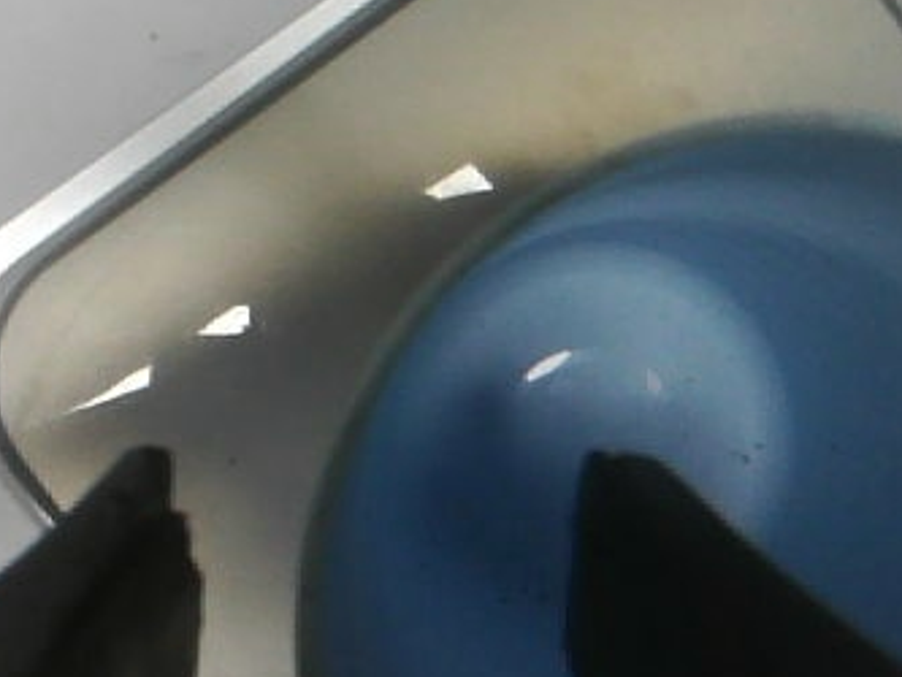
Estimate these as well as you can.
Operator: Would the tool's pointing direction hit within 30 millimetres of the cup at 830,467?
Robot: No.
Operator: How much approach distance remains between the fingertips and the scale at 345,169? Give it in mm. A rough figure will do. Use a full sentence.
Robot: Depth-wise, along the approach, the scale at 345,169 lies in front of the fingers by 66 millimetres.
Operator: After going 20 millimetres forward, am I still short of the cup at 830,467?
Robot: Yes.
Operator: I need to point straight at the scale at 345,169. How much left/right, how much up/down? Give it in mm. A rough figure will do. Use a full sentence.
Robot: To line the gripper up with the scale at 345,169, it should move 6 millimetres to the left and 21 millimetres up.
